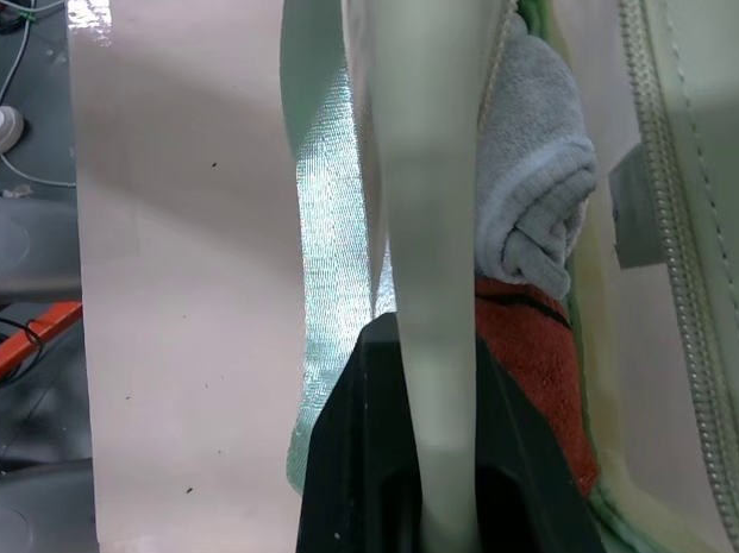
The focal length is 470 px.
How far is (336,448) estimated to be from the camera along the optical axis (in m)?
0.06

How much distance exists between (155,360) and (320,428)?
0.608 ft

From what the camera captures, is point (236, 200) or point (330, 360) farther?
point (236, 200)

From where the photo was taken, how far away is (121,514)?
21.1 cm

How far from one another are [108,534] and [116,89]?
224 millimetres

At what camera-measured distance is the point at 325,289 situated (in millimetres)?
132

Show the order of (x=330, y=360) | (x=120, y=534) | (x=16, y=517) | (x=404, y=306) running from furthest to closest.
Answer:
(x=16, y=517)
(x=120, y=534)
(x=330, y=360)
(x=404, y=306)

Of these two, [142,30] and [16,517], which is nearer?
[142,30]

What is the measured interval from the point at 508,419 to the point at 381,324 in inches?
1.00

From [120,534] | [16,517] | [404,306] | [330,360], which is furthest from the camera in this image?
[16,517]

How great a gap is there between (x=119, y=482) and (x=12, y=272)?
266 millimetres

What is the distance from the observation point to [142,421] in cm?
21.8

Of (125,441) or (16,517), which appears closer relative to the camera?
(125,441)

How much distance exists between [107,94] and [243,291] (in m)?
0.14

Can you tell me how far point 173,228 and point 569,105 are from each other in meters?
0.19

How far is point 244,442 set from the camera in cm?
21.5

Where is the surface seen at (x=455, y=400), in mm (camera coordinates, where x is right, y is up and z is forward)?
(11, -16, 60)

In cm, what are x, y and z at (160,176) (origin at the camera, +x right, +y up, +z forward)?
(-10.8, 5.2, 24.1)

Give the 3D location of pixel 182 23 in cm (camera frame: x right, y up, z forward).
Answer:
(-10.5, 14.2, 26.0)

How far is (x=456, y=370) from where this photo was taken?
0.201 ft

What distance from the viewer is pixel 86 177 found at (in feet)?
0.80

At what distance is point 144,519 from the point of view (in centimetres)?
21.0

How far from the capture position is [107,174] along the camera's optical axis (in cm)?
24.3
